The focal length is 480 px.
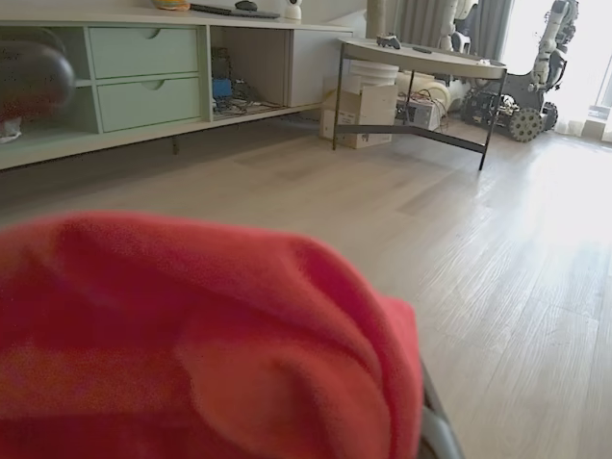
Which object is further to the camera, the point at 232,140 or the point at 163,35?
the point at 232,140

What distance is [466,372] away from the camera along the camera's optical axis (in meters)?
0.919

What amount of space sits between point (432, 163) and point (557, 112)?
5.286 ft

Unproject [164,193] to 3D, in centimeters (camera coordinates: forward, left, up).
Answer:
(169.2, 46.8, 11.4)

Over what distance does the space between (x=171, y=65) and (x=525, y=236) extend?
1343 millimetres

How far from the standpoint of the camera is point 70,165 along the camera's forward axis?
6.234 feet

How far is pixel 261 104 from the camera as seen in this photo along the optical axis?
2247 mm

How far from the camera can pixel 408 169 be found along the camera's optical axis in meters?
2.182

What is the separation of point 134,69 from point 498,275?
4.250 feet

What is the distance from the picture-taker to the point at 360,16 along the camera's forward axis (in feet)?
10.254

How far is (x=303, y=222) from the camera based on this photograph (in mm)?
1550

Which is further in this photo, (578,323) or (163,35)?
(163,35)

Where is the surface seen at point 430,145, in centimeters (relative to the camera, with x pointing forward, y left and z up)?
(264.5, -69.7, 46.6)

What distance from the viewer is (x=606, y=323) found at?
1104 millimetres

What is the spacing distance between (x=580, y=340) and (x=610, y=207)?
1.196 metres

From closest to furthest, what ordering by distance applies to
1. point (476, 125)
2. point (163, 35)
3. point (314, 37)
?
point (163, 35) → point (314, 37) → point (476, 125)

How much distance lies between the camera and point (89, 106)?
5.224 feet

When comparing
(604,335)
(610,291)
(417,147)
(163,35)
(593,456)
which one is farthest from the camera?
(417,147)

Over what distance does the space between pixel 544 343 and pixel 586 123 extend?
2.951 m

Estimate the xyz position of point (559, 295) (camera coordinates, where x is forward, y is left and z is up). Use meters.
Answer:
(1.222, -0.691, -0.181)

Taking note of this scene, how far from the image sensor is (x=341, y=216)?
5.315 ft

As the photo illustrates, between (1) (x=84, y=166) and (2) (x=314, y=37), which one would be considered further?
(2) (x=314, y=37)

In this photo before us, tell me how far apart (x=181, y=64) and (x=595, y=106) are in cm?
298.9
